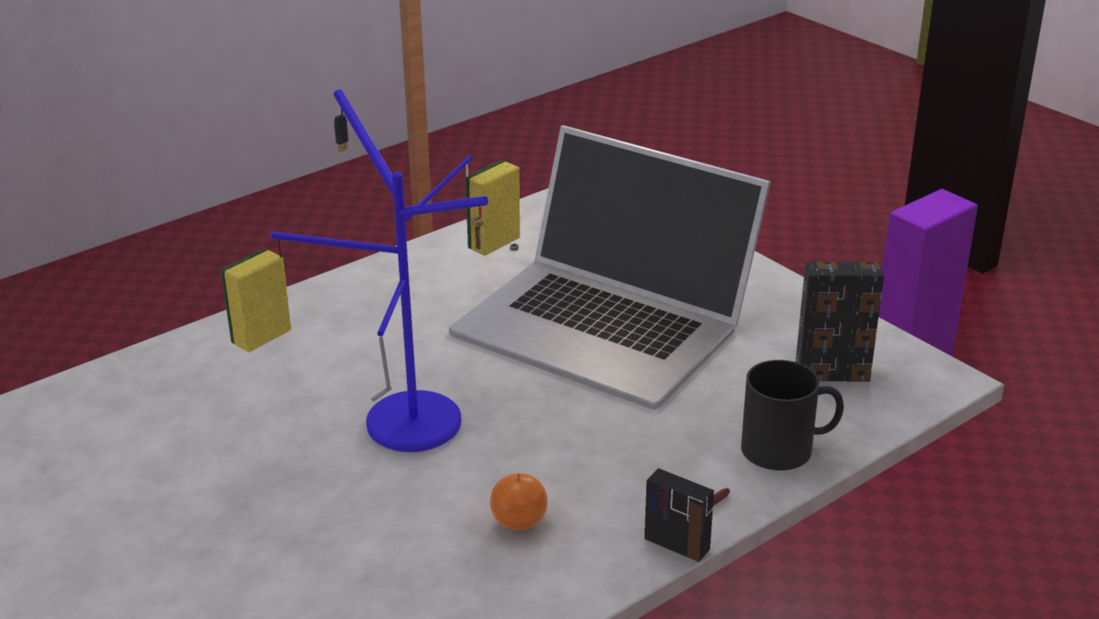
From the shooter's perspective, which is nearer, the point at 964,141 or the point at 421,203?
the point at 421,203

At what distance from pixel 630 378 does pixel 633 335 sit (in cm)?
10.5

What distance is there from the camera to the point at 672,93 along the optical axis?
5.07m

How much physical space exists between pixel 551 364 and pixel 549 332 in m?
0.08

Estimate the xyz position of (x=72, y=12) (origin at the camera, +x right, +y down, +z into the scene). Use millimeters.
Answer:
(-1247, -777, 3853)

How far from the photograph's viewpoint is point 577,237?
224.9 centimetres

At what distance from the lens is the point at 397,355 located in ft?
6.87

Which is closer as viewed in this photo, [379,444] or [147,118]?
[379,444]

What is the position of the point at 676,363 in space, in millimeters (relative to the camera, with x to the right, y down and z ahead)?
(176, 75, 2050)

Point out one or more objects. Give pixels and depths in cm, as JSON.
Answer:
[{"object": "USB stick", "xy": [341, 132], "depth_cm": 187.4}, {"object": "hex key", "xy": [385, 371], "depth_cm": 175.0}]

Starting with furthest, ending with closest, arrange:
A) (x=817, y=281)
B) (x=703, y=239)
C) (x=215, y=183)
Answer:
1. (x=215, y=183)
2. (x=703, y=239)
3. (x=817, y=281)

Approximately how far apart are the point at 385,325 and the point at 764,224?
2.69 metres

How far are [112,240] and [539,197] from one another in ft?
6.93

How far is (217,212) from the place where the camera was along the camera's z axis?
14.284 ft

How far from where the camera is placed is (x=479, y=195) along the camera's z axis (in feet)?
6.05

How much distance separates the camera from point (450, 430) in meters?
1.92

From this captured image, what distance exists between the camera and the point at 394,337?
213.2cm

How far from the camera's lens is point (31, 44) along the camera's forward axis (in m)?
3.82
